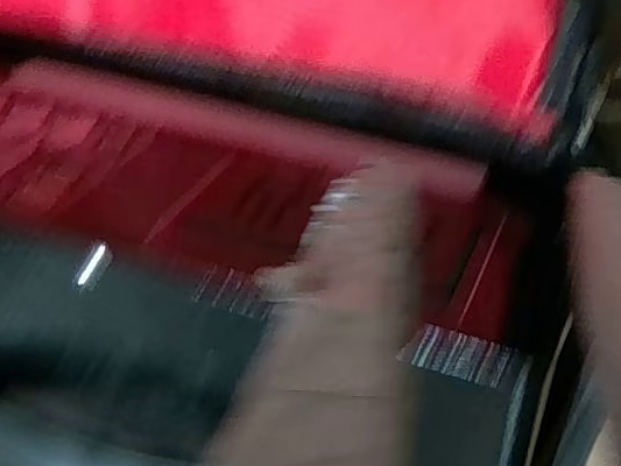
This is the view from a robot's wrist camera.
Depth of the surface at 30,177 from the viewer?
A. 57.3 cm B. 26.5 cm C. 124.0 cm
B
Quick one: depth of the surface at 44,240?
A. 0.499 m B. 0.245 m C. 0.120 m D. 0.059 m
B
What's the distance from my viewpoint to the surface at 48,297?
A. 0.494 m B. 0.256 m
B
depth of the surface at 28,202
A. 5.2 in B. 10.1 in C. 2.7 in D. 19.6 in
B
